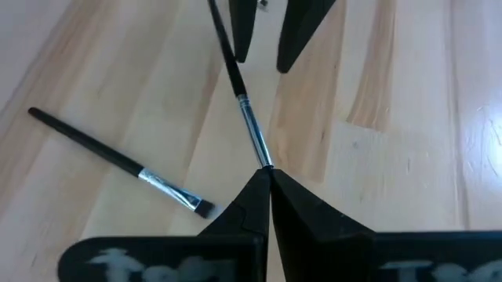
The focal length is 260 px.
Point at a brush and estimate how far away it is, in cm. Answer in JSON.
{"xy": [199, 206], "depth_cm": 15.1}
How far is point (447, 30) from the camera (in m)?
0.225
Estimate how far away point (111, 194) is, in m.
0.152
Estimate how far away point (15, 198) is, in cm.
14.5
